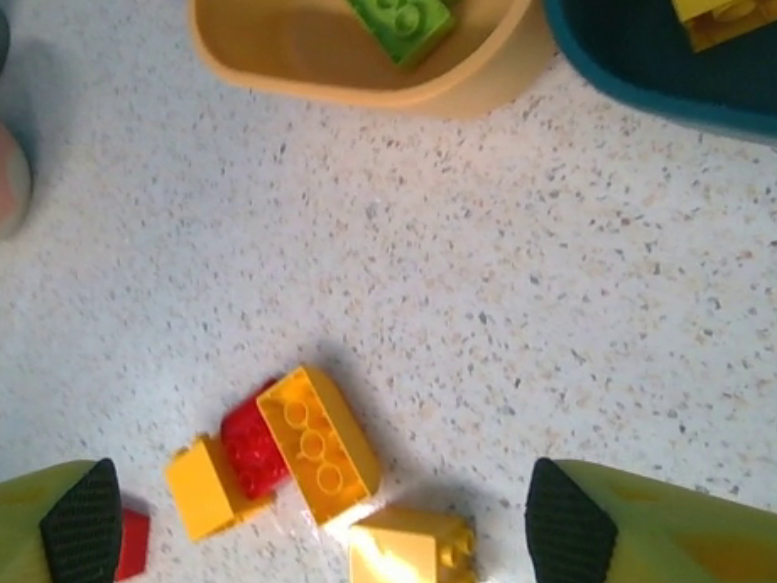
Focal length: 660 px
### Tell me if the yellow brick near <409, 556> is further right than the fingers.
yes

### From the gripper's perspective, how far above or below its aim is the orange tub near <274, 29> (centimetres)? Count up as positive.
2.3

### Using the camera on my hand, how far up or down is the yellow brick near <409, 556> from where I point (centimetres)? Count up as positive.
-14.5

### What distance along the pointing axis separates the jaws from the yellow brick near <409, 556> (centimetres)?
10.5

